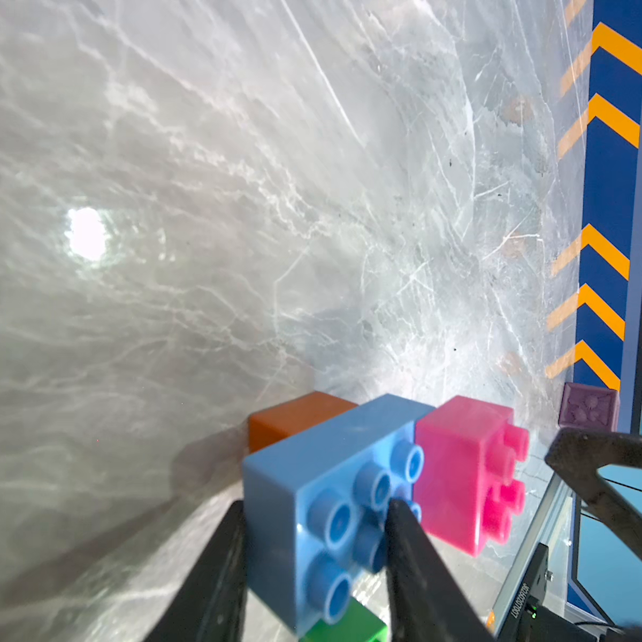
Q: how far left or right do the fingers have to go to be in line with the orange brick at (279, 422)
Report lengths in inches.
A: left by 0.5 inches
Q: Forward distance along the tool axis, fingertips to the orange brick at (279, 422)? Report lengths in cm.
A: around 2.0 centimeters
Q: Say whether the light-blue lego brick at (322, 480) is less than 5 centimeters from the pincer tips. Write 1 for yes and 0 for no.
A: 1
